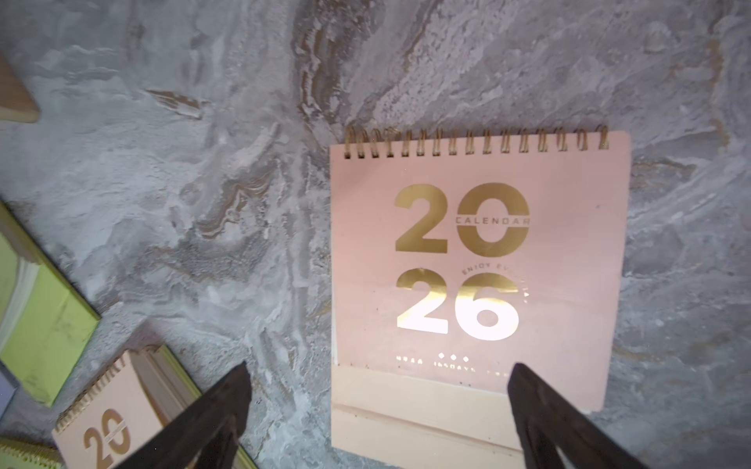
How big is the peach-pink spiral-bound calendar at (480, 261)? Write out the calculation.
Physical size ≈ 13.5 cm
Endpoints: (480, 136), (480, 390)
Size in pixels = 390 − 136 = 254 px
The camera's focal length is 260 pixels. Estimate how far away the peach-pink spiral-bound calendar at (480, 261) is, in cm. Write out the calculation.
Depth = focal length × physical size / size in pixels = 260 × 13.5 / 254 = 13.8 cm
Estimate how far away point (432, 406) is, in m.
0.177
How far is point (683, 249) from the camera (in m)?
0.134
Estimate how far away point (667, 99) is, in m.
0.127
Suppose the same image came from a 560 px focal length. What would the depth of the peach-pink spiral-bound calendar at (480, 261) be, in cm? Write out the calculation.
Depth = focal length × physical size / size in pixels = 560 × 13.5 / 254 = 29.8 cm
